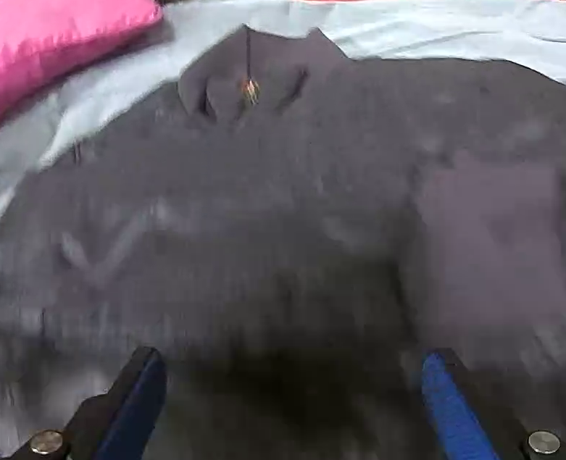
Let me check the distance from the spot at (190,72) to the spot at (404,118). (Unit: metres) around 0.23 m
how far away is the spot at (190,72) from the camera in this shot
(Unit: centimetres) around 42 cm
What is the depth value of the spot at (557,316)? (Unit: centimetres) around 16 cm
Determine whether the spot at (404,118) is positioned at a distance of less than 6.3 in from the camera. nope
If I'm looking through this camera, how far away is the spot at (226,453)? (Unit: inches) around 7 in
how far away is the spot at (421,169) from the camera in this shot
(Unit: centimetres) around 25 cm
